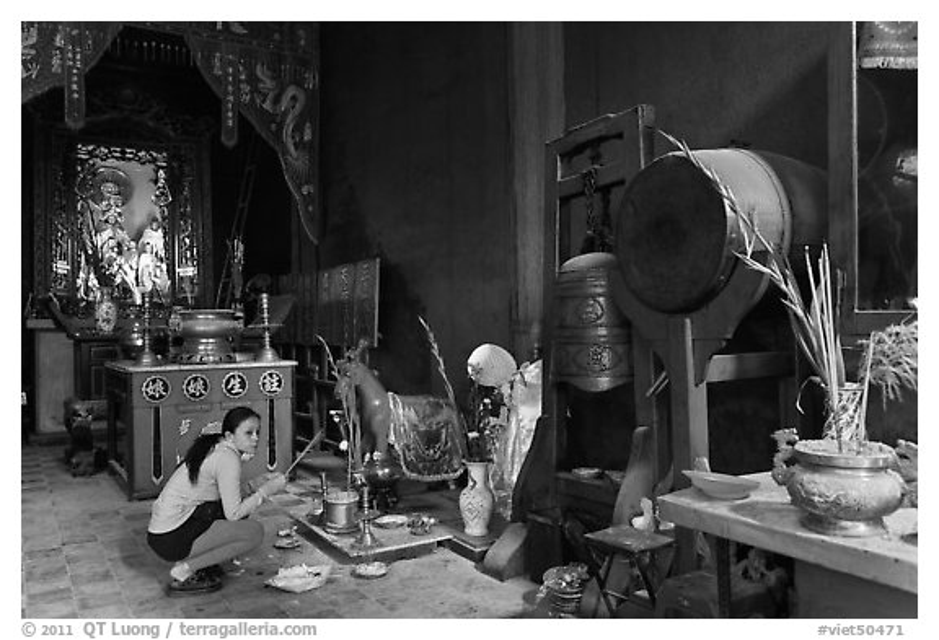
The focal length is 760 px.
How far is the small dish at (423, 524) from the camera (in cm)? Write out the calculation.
Opposite edges: (407, 524), (436, 524)
Real size ≈ 16.6 cm
Apparent size = 436 − 407 = 29 px
Distance = focal length × real size / apparent size = 760 × 16.6 / 29 = 435.0 cm
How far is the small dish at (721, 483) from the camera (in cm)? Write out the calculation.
Opposite edges: (682, 473), (760, 484)
Real size ≈ 23.6 cm
Apparent size = √((760 − 682)² + (484 − 473)²) = 79 px
Distance = focal length × real size / apparent size = 760 × 23.6 / 79 = 227.0 cm
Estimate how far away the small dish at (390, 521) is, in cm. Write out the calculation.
Opposite edges: (372, 521), (408, 521)
Real size ≈ 21.0 cm
Apparent size = 408 − 372 = 36 px
Distance = focal length × real size / apparent size = 760 × 21.0 / 36 = 443.3 cm
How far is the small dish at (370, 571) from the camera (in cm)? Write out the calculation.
Opposite edges: (352, 573), (388, 568)
Real size ≈ 18.0 cm
Apparent size = √((388 − 352)² + (573 − 568)²) = 36 px
Distance = focal length × real size / apparent size = 760 × 18.0 / 36 = 380.0 cm
